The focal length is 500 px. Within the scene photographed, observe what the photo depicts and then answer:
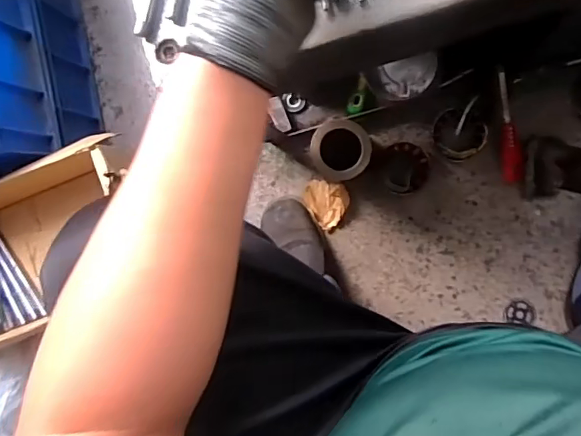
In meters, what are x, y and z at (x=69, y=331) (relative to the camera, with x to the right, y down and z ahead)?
(-0.128, 0.063, 0.322)

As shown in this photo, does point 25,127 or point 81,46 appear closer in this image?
point 25,127

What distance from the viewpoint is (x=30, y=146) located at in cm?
71.6

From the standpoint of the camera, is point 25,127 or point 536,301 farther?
point 536,301

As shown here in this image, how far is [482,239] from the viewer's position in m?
0.797

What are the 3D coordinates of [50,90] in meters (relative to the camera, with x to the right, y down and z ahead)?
(-0.355, -0.199, 0.768)

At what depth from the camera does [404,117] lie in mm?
826

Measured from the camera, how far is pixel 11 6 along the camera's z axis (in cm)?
73.7

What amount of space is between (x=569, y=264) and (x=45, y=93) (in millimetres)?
847

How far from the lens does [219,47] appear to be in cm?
28.6

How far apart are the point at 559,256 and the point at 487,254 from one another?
113 millimetres

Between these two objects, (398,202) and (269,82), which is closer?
(269,82)

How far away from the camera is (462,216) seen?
800 millimetres

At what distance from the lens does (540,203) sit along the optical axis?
0.782m

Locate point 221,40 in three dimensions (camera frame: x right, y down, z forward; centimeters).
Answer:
(-3.9, -10.6, 28.4)

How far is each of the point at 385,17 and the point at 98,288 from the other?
0.291 meters

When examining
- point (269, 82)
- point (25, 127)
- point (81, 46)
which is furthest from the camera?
point (81, 46)

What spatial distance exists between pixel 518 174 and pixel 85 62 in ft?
2.536

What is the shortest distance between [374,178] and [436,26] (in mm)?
269

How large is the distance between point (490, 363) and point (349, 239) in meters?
0.460

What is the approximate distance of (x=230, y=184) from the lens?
0.325m

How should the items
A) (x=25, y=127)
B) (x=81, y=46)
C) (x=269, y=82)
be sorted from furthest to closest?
(x=81, y=46) > (x=25, y=127) > (x=269, y=82)

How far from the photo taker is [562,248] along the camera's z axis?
77.4 centimetres
